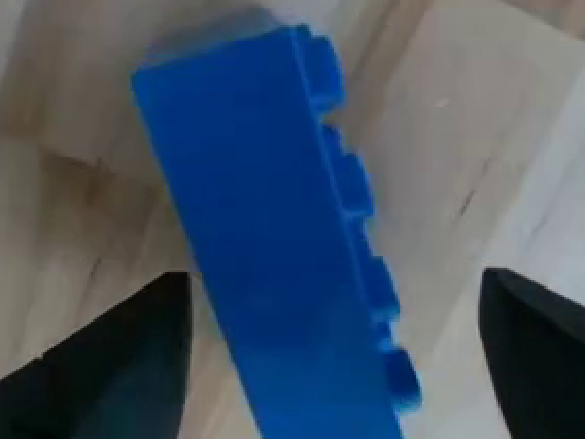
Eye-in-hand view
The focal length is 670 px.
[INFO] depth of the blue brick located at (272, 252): 0.091 metres
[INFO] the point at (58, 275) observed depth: 0.119 metres
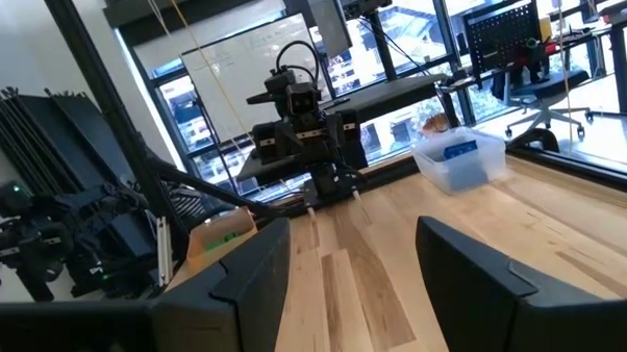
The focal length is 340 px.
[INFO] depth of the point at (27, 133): 2.446 metres
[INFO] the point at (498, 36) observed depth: 2.121 metres
